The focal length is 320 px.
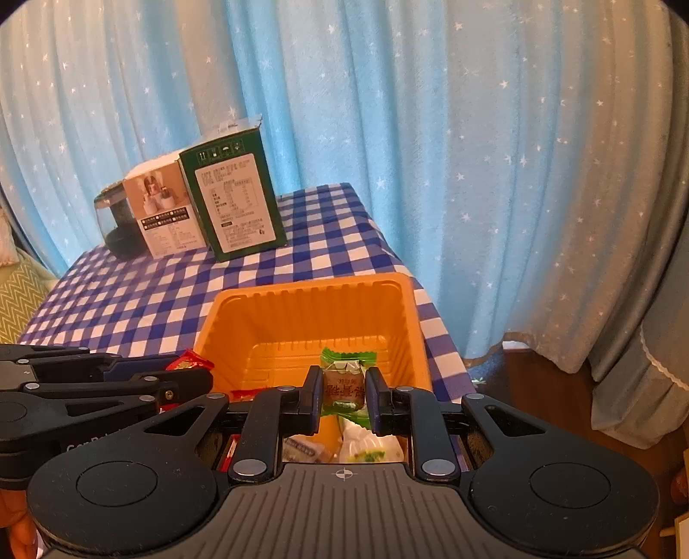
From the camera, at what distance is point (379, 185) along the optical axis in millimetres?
794

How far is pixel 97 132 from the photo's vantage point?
683 mm

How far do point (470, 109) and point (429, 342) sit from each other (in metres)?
0.567

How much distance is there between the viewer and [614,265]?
28.19 inches

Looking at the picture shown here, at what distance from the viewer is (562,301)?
947 millimetres

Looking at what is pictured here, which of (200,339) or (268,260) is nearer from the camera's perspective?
(200,339)

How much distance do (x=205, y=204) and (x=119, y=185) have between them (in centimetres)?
29.3

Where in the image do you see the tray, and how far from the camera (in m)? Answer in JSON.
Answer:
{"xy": [310, 296], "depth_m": 0.339}

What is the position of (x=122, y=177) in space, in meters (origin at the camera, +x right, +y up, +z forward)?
(-0.694, 0.380, 0.790)

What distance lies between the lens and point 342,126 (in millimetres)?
655

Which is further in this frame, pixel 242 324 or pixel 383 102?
pixel 383 102

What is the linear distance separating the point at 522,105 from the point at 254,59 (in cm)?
64.3

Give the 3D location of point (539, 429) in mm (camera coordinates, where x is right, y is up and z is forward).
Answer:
(49, -33, 65)

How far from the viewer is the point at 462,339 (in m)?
1.053

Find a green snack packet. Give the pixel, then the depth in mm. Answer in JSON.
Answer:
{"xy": [347, 382], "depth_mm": 136}

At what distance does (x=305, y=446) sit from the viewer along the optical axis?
0.246 meters

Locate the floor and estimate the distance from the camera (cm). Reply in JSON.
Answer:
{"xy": [538, 387], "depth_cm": 104.5}

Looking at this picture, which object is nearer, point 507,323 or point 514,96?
point 514,96

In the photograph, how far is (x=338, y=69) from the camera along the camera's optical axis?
0.560 meters

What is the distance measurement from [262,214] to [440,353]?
1.113 feet
